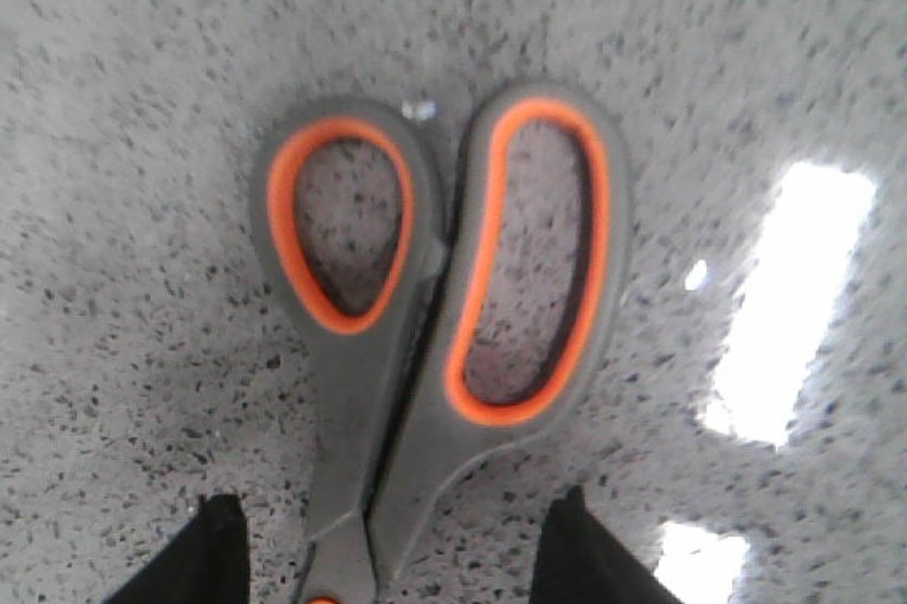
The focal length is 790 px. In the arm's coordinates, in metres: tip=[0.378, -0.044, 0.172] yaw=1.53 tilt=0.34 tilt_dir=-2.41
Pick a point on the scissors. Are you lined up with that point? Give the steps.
Scissors: pixel (403, 426)
Where the gripper would land: (441, 468)
Error right in the picture ~ -0.008 m
Error up in the picture ~ 0.008 m
Picture right, in the arm's axes = (cos(yaw), sin(yaw)) = (cos(1.53), sin(1.53)) = (0.041, 0.999)
Picture up, in the arm's axes = (-sin(yaw), cos(yaw)) = (-0.999, 0.041)
Move = error right * picture right + error up * picture up = -0.008 * (0.041, 0.999) + 0.008 * (-0.999, 0.041) = (-0.008, -0.008) m
Target = tip + move = (0.378, -0.044) + (-0.008, -0.008) = (0.370, -0.052) m
Distance to move = sqrt((-0.008)**2 + (-0.008)**2) = 0.011 m
Lined up (within 0.02 m)? 0.011 < 0.02, so yes
